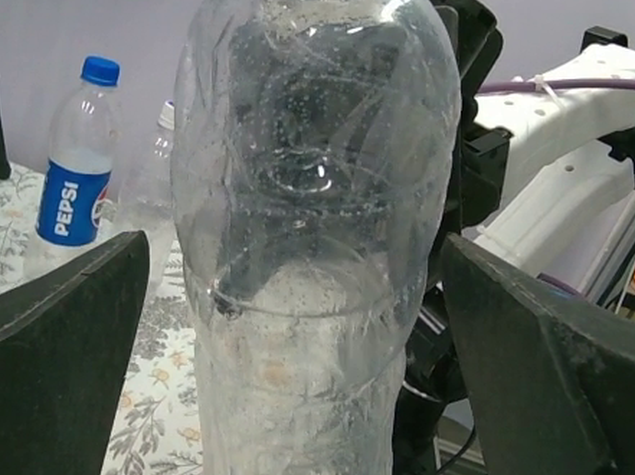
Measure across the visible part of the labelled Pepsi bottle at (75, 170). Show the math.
True size ≈ 5.4 cm
Edges: (47, 165), (109, 177)
Size in the image = √((109 − 47)² + (177 − 165)²) = 63 px
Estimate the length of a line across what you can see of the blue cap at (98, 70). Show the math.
True size ≈ 2.9 cm
Edges: (84, 67), (119, 76)
Size in the image = √((119 − 84)² + (76 − 67)²) = 36 px
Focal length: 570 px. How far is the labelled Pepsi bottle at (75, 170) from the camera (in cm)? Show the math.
Distance from the camera = focal length × true size / size in the image = 570 × 5.4 / 63 = 48.9 cm
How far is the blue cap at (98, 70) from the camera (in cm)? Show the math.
Distance from the camera = focal length × true size / size in the image = 570 × 2.9 / 36 = 45.9 cm
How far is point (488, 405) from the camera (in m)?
0.115
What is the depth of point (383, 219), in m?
0.113
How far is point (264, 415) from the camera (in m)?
0.127
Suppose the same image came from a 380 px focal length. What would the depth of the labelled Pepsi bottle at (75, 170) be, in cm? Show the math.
Distance from the camera = focal length × true size / size in the image = 380 × 5.4 / 63 = 32.6 cm
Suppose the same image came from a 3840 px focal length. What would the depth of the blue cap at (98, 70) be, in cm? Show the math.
Distance from the camera = focal length × true size / size in the image = 3840 × 2.9 / 36 = 309.3 cm
